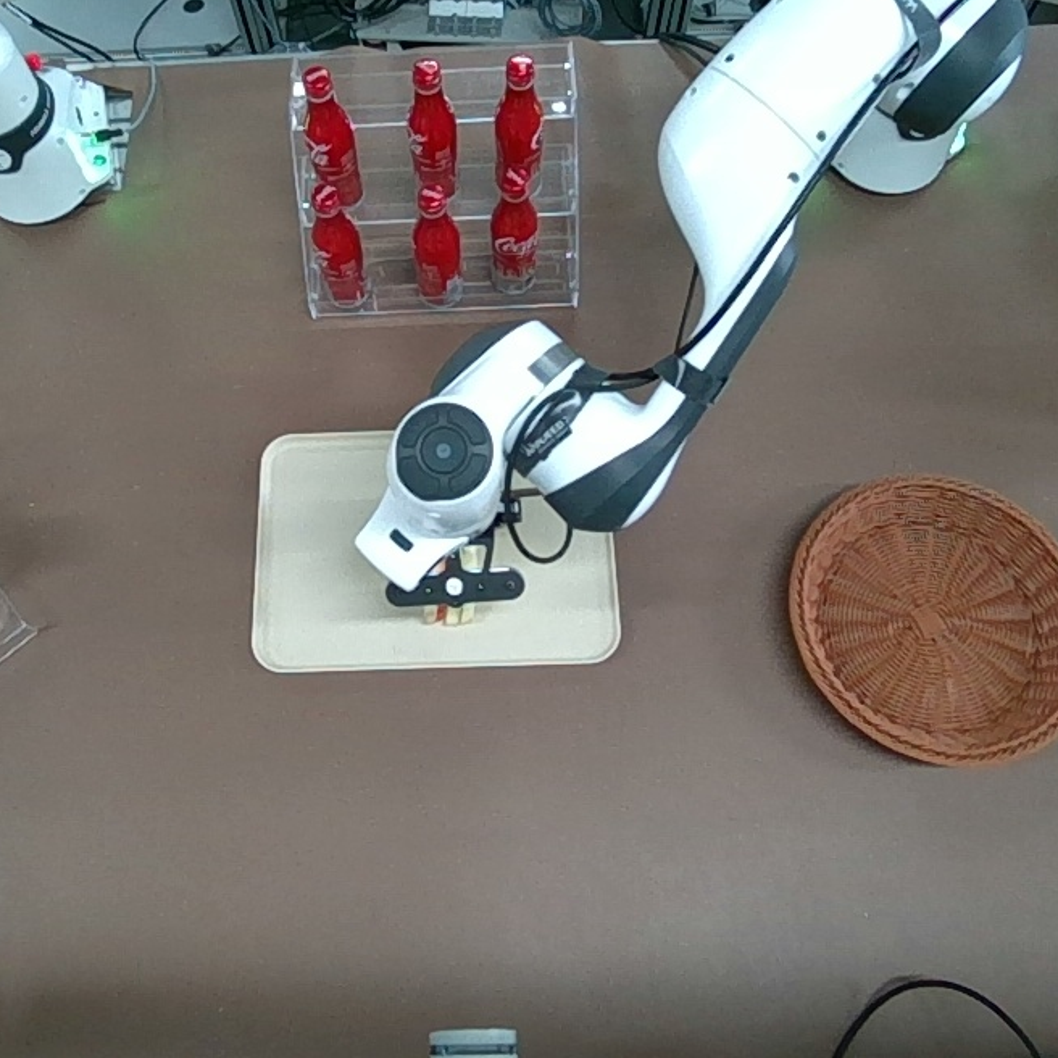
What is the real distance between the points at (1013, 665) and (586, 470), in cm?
55.7
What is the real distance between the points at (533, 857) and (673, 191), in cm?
62.5
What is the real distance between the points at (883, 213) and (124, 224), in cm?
91.3
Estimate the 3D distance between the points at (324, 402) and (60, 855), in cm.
53.6
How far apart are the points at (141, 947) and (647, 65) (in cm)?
116.7
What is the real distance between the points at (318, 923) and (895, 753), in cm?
56.3
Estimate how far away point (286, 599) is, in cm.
110.8
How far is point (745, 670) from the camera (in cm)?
106.2
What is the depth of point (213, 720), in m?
1.066
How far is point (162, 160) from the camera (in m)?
1.342
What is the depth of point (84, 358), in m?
1.236
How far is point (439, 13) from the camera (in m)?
2.280
